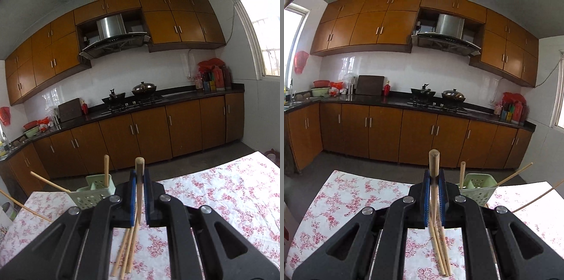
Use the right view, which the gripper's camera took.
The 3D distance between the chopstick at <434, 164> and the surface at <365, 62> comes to 211 cm.
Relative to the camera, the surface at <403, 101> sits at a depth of 155 cm.
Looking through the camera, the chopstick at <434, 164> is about 11 cm away.
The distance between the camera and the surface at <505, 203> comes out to 43 cm.
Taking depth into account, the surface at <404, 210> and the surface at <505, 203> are 54 cm apart.
